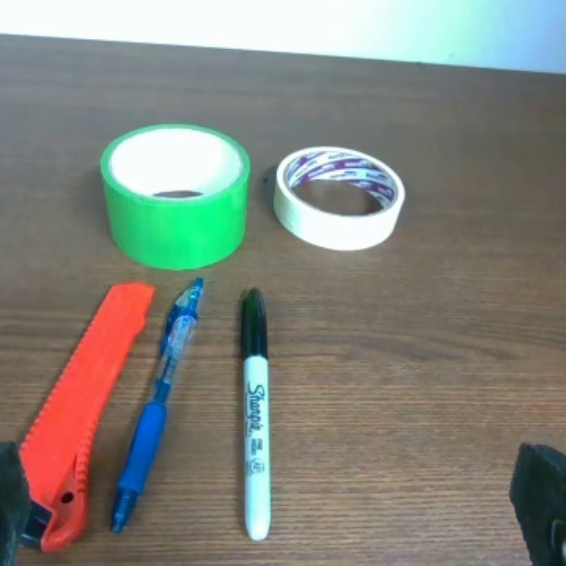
(1) left or right of the gripper, the tape roll at (175, 165)?
Solution: I'm going with left.
(2) How far forward, along the gripper's axis, is the tape roll at (175, 165) from the tips of the jaws (cm)?
Solution: About 28.7 cm, forward only.
